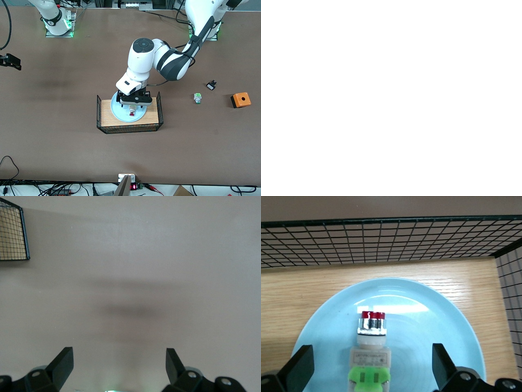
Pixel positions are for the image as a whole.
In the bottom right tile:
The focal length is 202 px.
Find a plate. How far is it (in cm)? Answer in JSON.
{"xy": [442, 317], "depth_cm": 21.8}
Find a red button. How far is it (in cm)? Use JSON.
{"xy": [370, 346], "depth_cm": 18.7}
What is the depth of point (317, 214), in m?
0.39
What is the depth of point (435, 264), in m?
0.24
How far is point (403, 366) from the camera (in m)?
0.20
